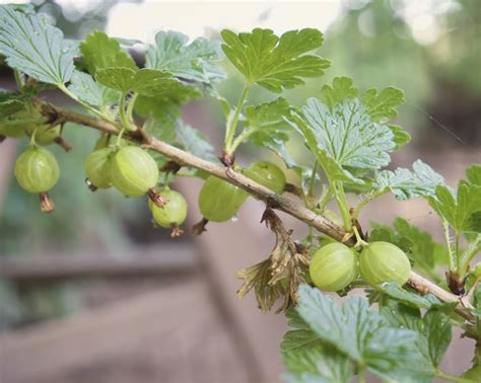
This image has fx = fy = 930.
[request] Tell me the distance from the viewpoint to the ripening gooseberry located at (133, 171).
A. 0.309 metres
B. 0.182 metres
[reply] A.
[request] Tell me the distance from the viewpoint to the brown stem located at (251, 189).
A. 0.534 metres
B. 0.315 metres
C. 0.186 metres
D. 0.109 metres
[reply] B.
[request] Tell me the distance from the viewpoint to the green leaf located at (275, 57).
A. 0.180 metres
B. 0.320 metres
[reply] B.
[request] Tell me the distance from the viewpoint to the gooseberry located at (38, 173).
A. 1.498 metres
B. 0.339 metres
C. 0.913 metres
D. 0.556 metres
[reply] B.
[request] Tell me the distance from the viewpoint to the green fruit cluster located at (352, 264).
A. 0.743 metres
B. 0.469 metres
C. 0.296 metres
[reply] C.
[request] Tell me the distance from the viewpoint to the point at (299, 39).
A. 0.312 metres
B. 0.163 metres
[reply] A.
